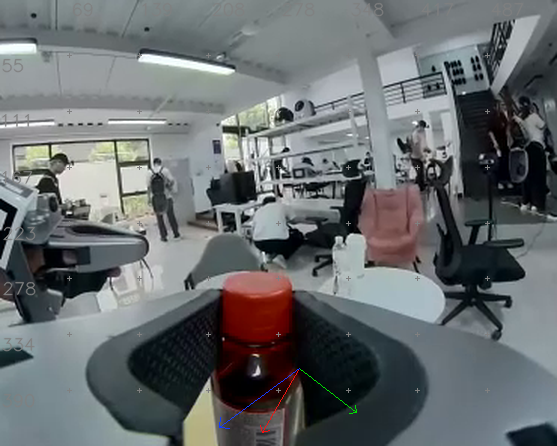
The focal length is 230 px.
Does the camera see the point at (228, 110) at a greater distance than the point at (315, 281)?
yes
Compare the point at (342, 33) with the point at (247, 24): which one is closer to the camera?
the point at (247, 24)
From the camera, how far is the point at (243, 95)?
4.17 m
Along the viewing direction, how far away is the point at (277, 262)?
2.87 m
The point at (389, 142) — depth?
2.76 m
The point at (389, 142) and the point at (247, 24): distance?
2.23 m
